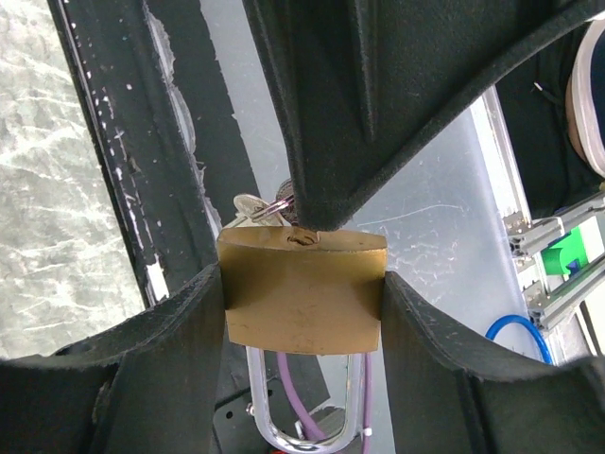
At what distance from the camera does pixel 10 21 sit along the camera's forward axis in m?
0.317

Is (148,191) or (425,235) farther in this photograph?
(425,235)

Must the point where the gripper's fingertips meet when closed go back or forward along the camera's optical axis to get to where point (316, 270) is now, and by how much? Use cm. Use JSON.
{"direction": "back", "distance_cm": 1.8}

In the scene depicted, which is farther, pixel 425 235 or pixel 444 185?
pixel 444 185

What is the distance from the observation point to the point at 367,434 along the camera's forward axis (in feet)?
1.385

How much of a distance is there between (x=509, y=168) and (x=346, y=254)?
618mm

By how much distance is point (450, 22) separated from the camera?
8.1 centimetres

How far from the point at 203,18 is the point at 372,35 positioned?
1.177 feet

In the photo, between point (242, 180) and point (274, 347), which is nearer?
point (274, 347)

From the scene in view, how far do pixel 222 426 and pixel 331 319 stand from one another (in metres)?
0.261

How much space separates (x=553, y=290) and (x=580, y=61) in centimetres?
46.1

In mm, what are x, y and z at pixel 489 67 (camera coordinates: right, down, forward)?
(38, -32, 80)

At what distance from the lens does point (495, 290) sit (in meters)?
0.578

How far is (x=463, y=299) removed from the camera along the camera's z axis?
53.6cm

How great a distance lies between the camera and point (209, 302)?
0.114 m

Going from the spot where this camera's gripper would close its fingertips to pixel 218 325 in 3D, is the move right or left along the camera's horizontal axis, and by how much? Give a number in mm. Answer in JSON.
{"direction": "left", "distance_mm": 28}

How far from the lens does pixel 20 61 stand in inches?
12.44

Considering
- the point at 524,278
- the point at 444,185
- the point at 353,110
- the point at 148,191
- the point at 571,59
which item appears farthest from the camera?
the point at 571,59

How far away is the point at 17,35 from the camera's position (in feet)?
1.041

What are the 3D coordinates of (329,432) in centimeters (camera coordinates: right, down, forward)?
(2.7, 20.3, 40.0)

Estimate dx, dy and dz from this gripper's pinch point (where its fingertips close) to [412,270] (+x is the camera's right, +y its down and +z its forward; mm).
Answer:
(132, 35, 342)

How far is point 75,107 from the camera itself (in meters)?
0.331

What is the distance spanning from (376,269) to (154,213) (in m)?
0.265

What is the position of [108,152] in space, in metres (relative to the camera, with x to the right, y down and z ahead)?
(-0.157, -0.060, 0.338)

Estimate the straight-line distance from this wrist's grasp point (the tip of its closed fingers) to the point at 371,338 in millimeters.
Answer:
31

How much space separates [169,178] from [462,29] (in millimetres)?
315

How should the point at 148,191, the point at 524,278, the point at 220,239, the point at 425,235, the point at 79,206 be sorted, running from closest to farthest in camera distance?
the point at 220,239 < the point at 79,206 < the point at 148,191 < the point at 425,235 < the point at 524,278
